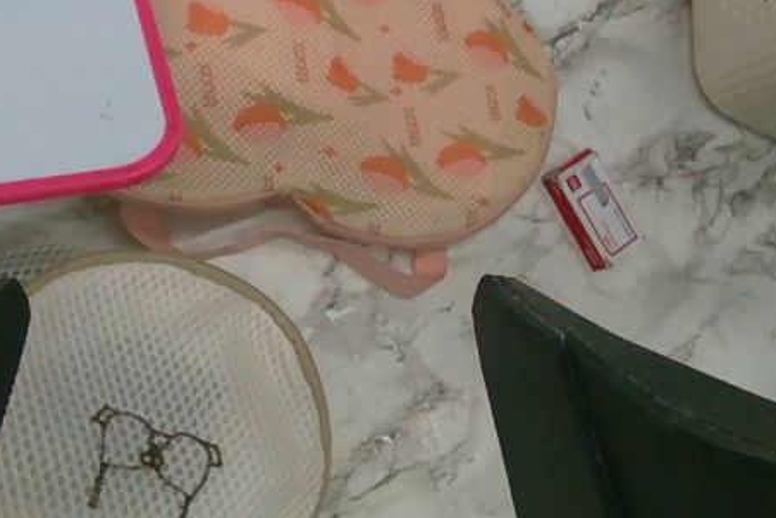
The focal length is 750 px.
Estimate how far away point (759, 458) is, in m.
0.062
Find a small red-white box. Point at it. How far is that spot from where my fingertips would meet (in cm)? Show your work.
Where the fingertips would meet: pixel (249, 291), depth ≈ 14.9 cm
Small red-white box: pixel (580, 188), depth ≈ 47.9 cm
Forward = object depth - fingertip depth = 47.9 - 14.9 = 33.0 cm
Right of the fingertips ≈ 19.7 cm
Down from the fingertips ≈ -2.5 cm
Distance = √(forward² + right² + down²) = √(33.0² + 19.7² + (-2.5)²) = 38.5 cm
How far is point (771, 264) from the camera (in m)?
0.532
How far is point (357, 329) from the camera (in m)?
0.434
